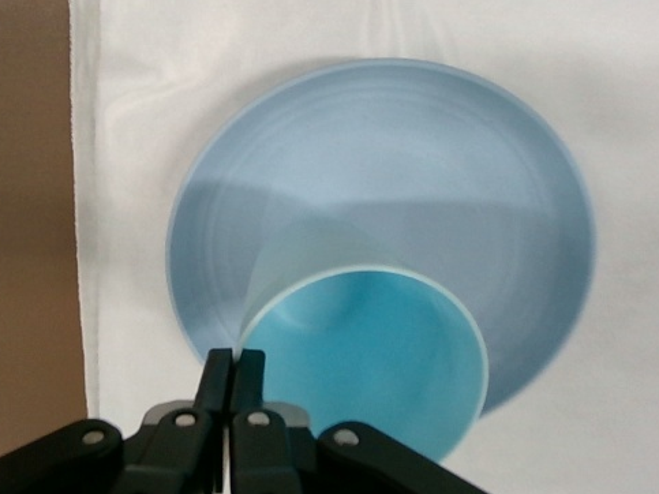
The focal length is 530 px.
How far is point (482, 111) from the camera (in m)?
0.239
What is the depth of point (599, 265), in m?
0.266
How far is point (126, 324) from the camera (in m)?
0.295
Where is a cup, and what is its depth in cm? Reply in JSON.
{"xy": [364, 339], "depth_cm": 23.0}
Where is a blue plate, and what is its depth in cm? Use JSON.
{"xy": [419, 153], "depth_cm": 25.0}
